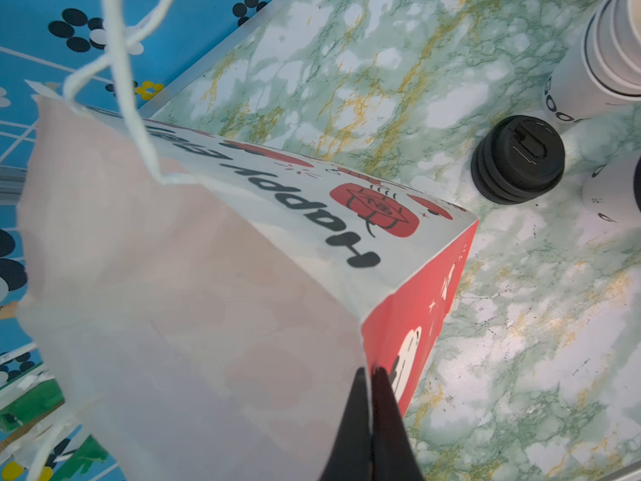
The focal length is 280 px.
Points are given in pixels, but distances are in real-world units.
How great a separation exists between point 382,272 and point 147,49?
1.597ft

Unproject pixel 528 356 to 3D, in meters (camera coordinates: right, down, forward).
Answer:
(0.259, 0.136, 0.323)

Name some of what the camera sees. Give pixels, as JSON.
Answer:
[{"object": "red bag", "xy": [193, 292]}]

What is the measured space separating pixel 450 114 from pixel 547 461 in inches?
16.70

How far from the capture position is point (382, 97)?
0.35 meters

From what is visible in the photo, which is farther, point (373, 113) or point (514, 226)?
point (373, 113)

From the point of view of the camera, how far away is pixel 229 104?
0.42 metres

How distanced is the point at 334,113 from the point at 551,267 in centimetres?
33.2

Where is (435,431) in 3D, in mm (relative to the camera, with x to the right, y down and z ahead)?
(154, 235, 367)

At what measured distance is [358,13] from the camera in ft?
1.16

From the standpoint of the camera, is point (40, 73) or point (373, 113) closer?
point (373, 113)

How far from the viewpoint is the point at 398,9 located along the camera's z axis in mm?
337

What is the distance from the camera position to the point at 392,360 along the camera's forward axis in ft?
0.33

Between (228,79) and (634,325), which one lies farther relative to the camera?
(228,79)

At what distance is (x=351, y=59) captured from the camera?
362mm

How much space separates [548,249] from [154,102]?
595mm

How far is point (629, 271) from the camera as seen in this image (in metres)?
0.28

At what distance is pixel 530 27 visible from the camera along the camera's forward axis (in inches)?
11.38
